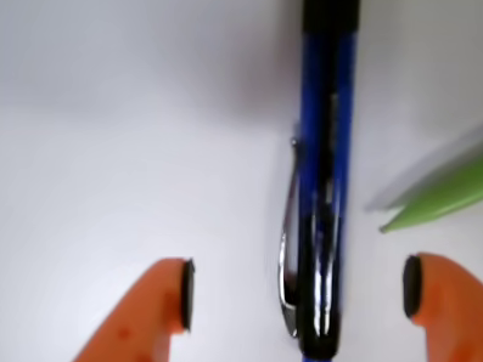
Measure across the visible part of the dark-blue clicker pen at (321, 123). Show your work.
Real size ≈ 1.0 cm
Edge pixels: (299, 122), (350, 125)
Size in pixels = √((350 − 299)² + (125 − 122)²) = 51 px
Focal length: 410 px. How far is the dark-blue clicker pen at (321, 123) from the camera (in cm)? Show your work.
Distance = focal length × real size / size in pixels = 410 × 1.0 / 51 = 8.0 cm
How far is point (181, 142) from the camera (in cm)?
8.9
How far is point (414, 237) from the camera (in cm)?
9.5
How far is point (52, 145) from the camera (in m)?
0.09
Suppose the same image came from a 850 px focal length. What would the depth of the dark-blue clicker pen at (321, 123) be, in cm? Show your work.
Distance = focal length × real size / size in pixels = 850 × 1.0 / 51 = 16.7 cm
